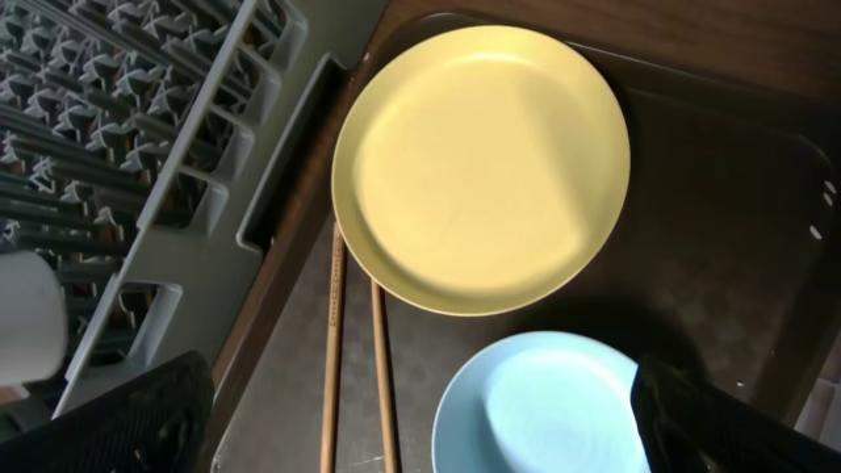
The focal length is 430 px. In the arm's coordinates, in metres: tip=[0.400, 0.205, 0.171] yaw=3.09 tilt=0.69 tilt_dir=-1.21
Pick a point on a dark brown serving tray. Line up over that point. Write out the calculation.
Dark brown serving tray: pixel (704, 288)
Going straight down, the gripper lands at: (501, 349)
Gap right in the image ≈ 0.106 m
Gap up in the image ≈ 0.033 m
Image right, in the arm's axes = (cos(yaw), sin(yaw)) = (cos(3.09), sin(3.09)) = (-0.999, 0.052)
Image up, in the arm's axes = (-sin(yaw), cos(yaw)) = (-0.052, -0.999)
Move = gap right × image right + gap up × image up = 0.106 × (-0.999, 0.052) + 0.033 × (-0.052, -0.999) = (-0.108, -0.027) m
Target = tip + move = (0.400, 0.205) + (-0.108, -0.027) = (0.292, 0.178) m
Length of the move = √((-0.108)² + (-0.027)²) = 0.111 m
Lined up before the move (within 0.02 m)? 0.111 ≥ 0.02, so no
